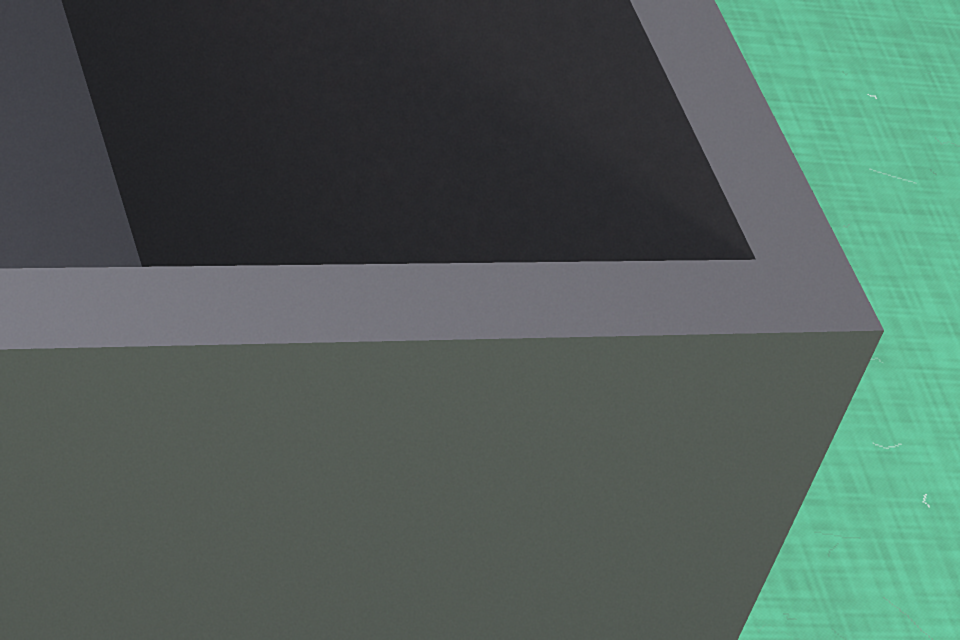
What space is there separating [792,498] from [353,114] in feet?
0.42

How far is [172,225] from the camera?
55.1 cm

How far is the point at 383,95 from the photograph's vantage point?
1.486 feet

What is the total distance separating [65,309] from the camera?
31.3cm

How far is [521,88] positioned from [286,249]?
9.7 centimetres

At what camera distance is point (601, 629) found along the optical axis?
1.206 ft

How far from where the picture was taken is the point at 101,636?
1.124 ft

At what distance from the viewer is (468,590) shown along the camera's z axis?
1.165 feet

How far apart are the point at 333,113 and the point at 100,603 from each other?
149 millimetres

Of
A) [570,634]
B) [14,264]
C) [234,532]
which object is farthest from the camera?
[14,264]

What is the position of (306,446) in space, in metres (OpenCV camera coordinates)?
(-0.018, 0.013, 0.330)

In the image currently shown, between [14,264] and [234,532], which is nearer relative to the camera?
[234,532]

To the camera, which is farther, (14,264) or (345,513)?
(14,264)

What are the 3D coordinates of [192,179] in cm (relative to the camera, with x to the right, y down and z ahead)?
(-4.9, -2.4, 54.0)

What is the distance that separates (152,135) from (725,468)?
231 mm

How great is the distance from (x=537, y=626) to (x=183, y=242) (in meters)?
0.20

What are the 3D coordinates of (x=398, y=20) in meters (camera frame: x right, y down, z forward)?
(-0.011, -0.042, 0.447)

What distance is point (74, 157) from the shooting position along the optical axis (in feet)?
1.92

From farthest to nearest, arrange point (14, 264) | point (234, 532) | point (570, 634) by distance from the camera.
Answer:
point (14, 264) → point (570, 634) → point (234, 532)

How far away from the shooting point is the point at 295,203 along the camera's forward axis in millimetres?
490

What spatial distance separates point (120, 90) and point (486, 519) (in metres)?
0.25

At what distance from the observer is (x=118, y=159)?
0.58 metres

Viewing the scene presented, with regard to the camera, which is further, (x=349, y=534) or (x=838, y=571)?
(x=838, y=571)
